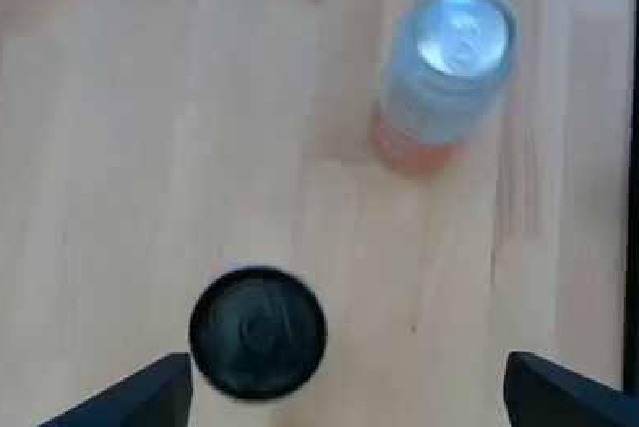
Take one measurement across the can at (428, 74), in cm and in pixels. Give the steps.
True size ≈ 5.9 cm
Edge pixels: (389, 61), (495, 96)
Size in pixels = √((495 − 389)² + (96 − 61)²) = 112 px
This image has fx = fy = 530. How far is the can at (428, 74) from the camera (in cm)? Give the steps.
Distance = focal length × true size ÷ size in pixels = 530 × 5.9 ÷ 112 = 27.9 cm
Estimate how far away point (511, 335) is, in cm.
35.9
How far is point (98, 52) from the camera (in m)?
0.39
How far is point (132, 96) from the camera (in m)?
0.39
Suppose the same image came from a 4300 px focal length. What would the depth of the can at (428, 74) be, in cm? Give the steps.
Distance = focal length × true size ÷ size in pixels = 4300 × 5.9 ÷ 112 = 226.5 cm
